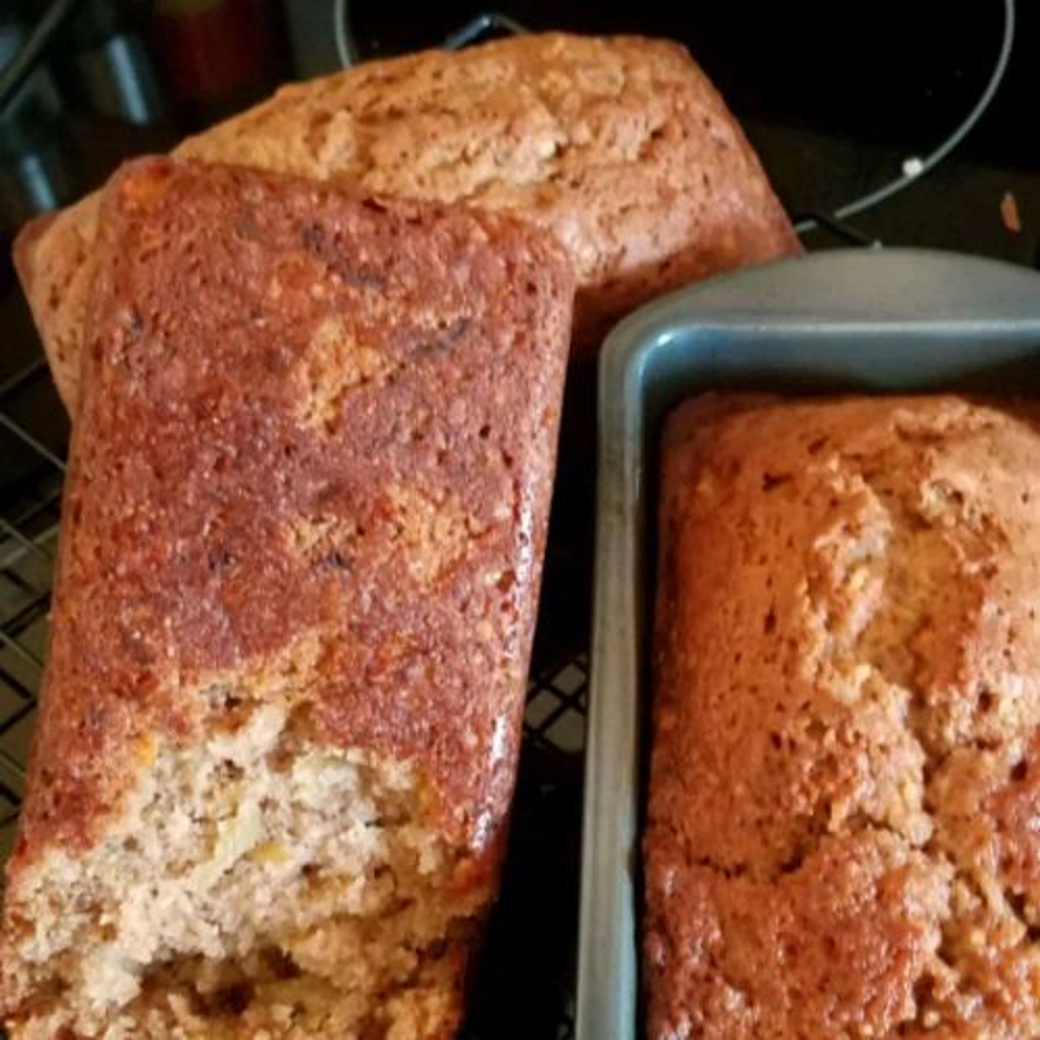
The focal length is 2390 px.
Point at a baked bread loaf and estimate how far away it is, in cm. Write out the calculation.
Pixel: (496, 152)
Edge pixels: (28, 227), (745, 146)
Size in pixels = sqrt((745 - 28)^2 + (227 - 146)^2) = 722 px
True size: about 20.0 cm
Distance from the camera = focal length * true size / size in pixels = 2390 * 20.0 / 722 = 66.2 cm
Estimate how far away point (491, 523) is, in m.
0.59
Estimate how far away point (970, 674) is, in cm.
56.5
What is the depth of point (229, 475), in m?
0.58
